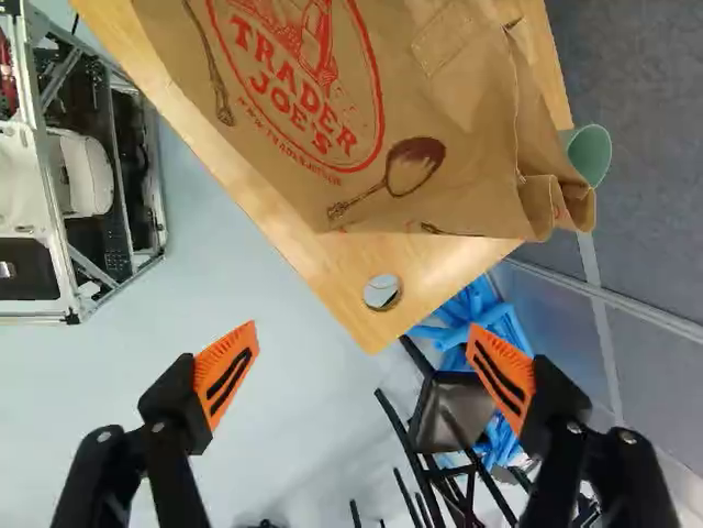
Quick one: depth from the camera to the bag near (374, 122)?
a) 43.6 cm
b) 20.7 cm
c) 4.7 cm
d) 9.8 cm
b) 20.7 cm
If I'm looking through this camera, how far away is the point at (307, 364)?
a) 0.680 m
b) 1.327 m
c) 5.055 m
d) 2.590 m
b) 1.327 m
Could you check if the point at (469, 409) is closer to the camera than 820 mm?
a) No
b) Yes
a) No
